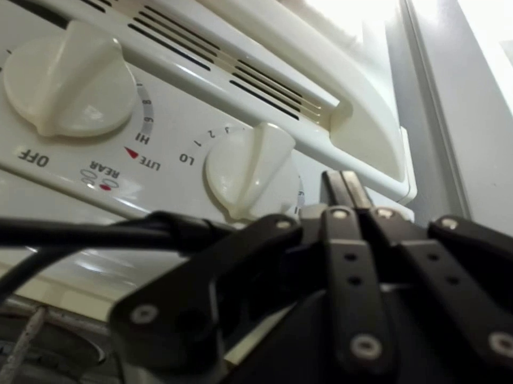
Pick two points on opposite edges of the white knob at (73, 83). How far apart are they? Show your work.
True size ≈ 4.9 cm
Endpoints: (17, 111), (123, 60)
Size in pixels = √((123 − 17)² + (111 − 60)²) = 118 px
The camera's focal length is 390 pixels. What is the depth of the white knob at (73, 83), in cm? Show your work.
Depth = focal length × true size ÷ size in pixels = 390 × 4.9 ÷ 118 = 16.2 cm
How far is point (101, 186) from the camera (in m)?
0.17
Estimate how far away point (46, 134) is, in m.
0.17
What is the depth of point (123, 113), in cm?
17.8
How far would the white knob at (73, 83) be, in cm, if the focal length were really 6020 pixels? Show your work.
Depth = focal length × true size ÷ size in pixels = 6020 × 4.9 ÷ 118 = 250.0 cm
